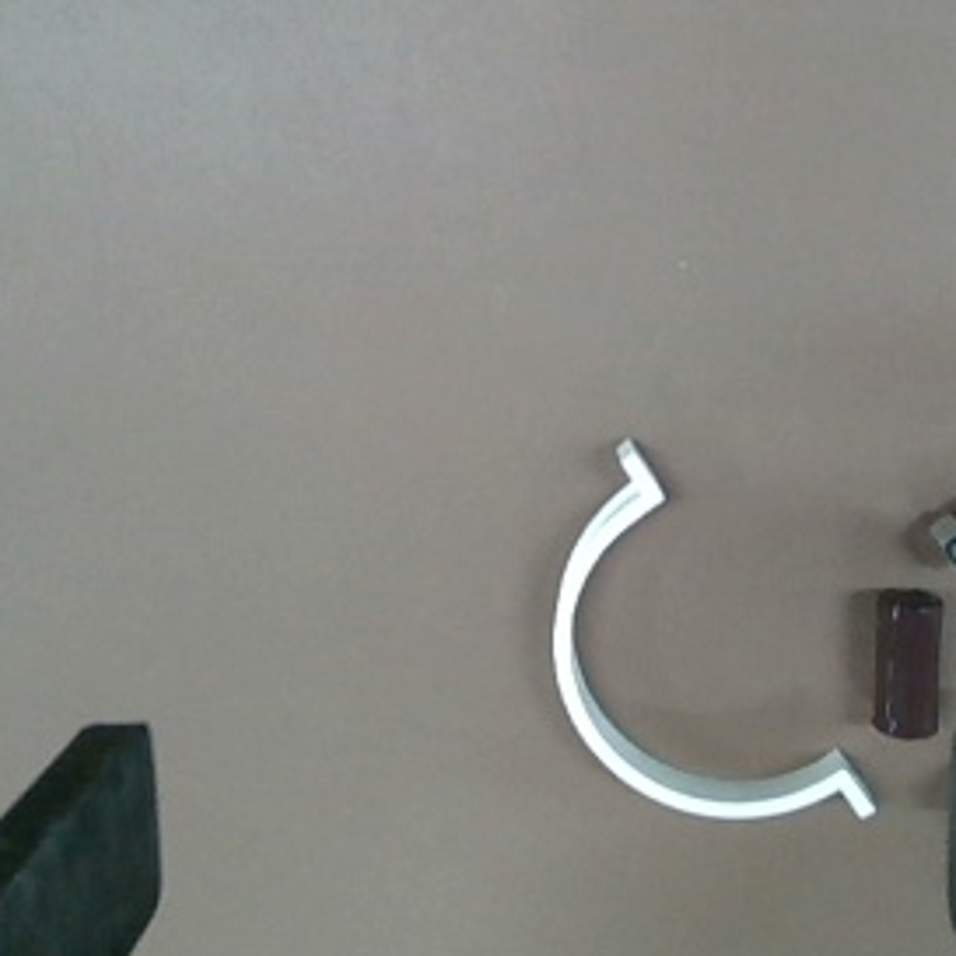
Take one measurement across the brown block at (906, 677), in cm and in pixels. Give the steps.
Physical span ≈ 6.7 cm
Edges: (906, 590), (906, 740)
Span in the image = 740 - 590 = 150 px
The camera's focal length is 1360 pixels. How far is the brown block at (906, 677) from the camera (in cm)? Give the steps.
Depth = focal length × physical span / span in the image = 1360 × 6.7 / 150 = 60.7 cm
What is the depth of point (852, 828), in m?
0.630
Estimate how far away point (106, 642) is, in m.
0.621
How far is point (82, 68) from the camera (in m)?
0.597
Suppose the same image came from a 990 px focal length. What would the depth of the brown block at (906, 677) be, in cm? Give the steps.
Depth = focal length × physical span / span in the image = 990 × 6.7 / 150 = 44.2 cm
